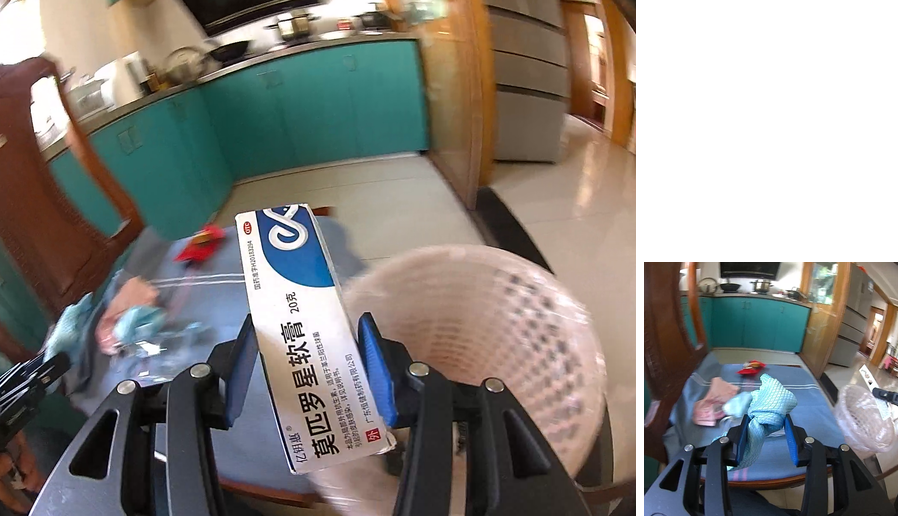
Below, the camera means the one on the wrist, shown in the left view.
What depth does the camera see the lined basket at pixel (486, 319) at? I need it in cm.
27.8 centimeters
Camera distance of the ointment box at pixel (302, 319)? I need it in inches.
4.3 inches
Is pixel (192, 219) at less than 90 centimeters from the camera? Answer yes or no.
no
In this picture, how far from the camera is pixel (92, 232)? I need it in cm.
35.4 centimeters
